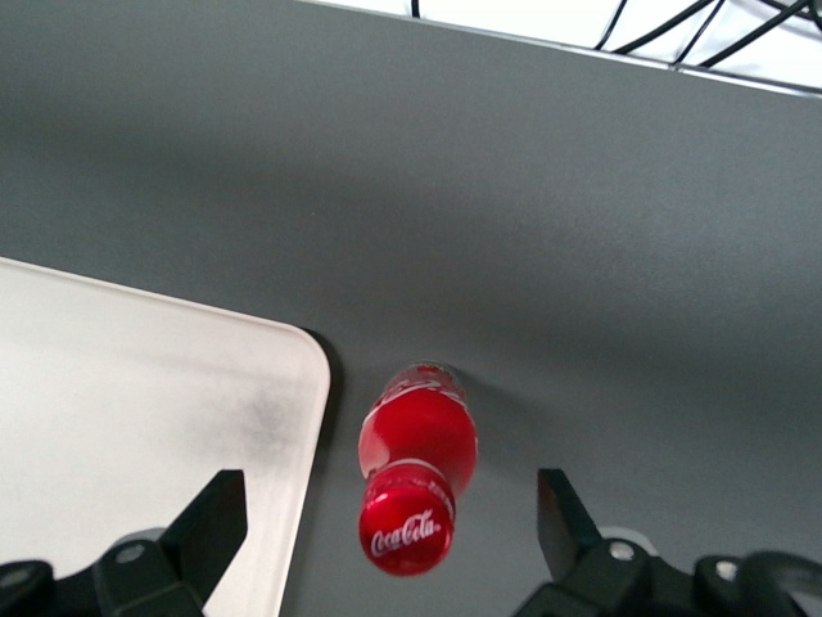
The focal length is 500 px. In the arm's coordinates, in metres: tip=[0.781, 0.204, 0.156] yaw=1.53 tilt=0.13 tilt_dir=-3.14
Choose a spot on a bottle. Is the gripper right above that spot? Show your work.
Bottle: pixel (418, 436)
Spot straight below the gripper: (385, 479)
Gap right in the picture ≈ 0.010 m
Gap up in the picture ≈ 0.009 m
Picture right, in the arm's axes = (cos(yaw), sin(yaw)) = (cos(1.53), sin(1.53)) = (0.041, 0.999)
Picture up, in the arm's axes = (-sin(yaw), cos(yaw)) = (-0.999, 0.041)
Move = gap right × picture right + gap up × picture up = 0.010 × (0.041, 0.999) + 0.009 × (-0.999, 0.041) = (-0.009, 0.010) m
New position = tip + move = (0.781, 0.204) + (-0.009, 0.010) = (0.772, 0.214) m
Distance to move = √((-0.009)² + 0.010²) = 0.013 m
Lined up (within 0.02 m)? 0.013 < 0.02, so yes
